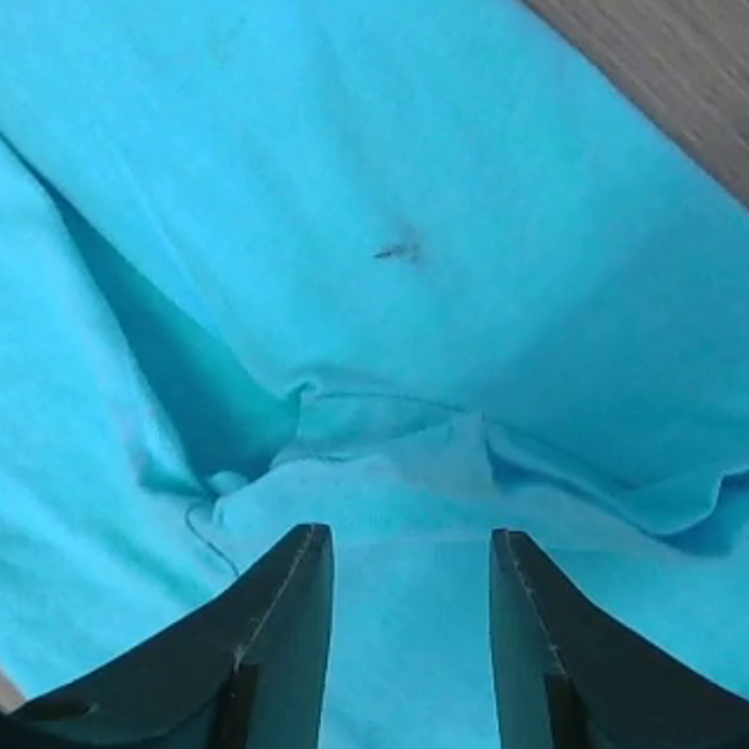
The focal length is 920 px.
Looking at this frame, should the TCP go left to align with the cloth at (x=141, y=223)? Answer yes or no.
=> Yes.
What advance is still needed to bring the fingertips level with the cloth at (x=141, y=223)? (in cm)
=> Approximately 10.9 cm.
